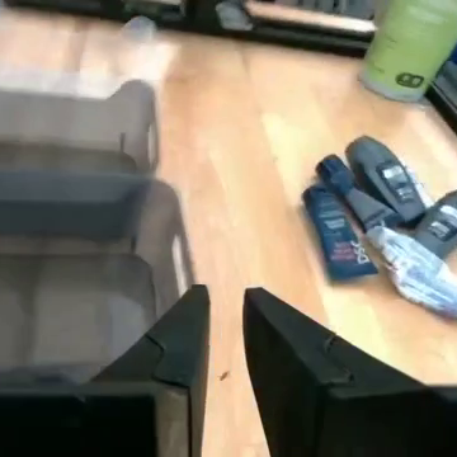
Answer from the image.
With the gripper as reference, the dark blue tube near (334, 229) sits to the right.
With the gripper as reference, the silvery sachet near (425, 278) sits to the right.
Looking down the gripper's axis, the fingertips are behind the dark blue tube near (334, 229) by 274 mm.
